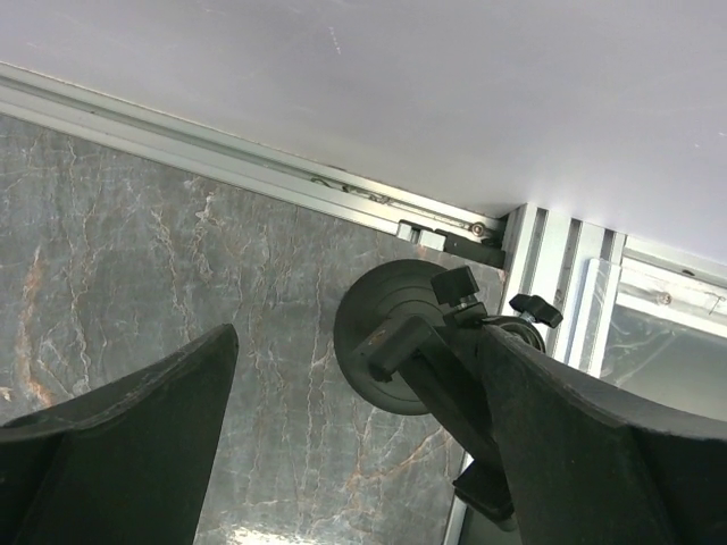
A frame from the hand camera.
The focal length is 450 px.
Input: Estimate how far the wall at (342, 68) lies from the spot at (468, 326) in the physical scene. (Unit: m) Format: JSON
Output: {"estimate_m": 0.156}
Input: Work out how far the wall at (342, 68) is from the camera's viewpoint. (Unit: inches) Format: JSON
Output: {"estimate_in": 9.5}
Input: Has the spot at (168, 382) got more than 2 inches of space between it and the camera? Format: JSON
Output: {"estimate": true}
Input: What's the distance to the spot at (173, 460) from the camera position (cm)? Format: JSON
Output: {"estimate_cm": 10.0}
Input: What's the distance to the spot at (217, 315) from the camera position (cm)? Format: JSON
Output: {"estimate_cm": 31.8}
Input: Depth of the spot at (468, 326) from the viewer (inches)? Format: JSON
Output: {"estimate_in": 7.0}
